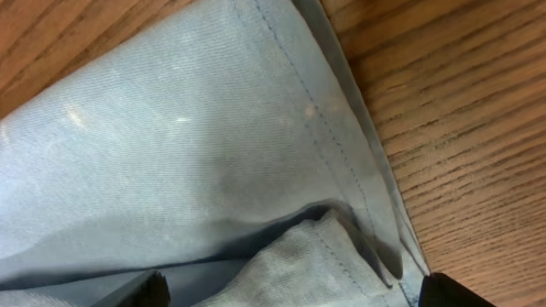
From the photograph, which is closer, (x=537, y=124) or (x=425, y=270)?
(x=537, y=124)

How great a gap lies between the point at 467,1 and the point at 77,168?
15.3cm

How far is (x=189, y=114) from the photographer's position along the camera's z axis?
0.131 metres

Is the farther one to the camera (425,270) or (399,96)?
(425,270)

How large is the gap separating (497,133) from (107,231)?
0.536 ft

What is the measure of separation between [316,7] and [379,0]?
1.9cm

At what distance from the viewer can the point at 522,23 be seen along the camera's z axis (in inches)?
4.10

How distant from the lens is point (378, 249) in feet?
0.472

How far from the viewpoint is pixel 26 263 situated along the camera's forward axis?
17.9 centimetres

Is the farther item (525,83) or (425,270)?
(425,270)

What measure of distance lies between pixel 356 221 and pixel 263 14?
8.4 centimetres

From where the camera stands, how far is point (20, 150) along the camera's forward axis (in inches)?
5.81

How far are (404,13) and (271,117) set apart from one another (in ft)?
0.178

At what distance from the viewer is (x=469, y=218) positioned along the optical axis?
139mm

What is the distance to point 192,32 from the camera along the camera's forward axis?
119 mm

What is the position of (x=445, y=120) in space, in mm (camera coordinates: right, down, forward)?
(61, -12, 122)

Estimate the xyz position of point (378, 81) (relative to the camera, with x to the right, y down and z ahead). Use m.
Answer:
(0.036, -0.024, 0.120)

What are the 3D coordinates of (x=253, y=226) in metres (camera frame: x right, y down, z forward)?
(-0.008, 0.030, 0.148)

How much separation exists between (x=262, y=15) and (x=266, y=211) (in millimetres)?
73

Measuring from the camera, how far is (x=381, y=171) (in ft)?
0.440

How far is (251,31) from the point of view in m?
0.115
